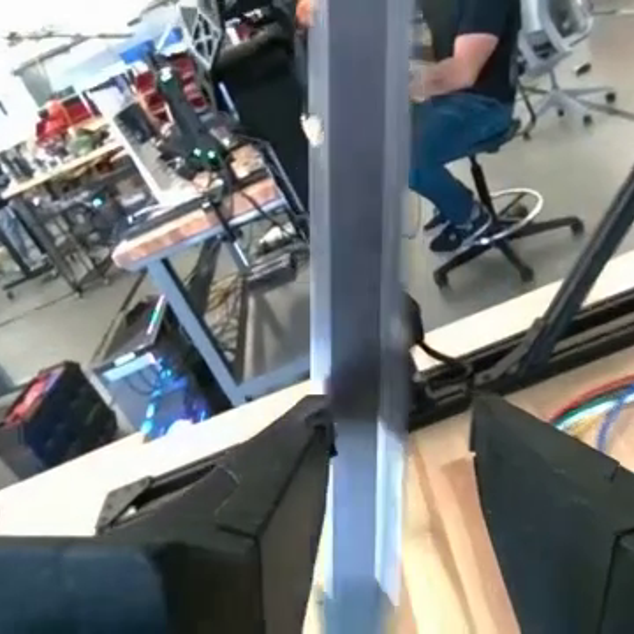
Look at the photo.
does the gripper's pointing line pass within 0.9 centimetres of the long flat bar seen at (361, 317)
no
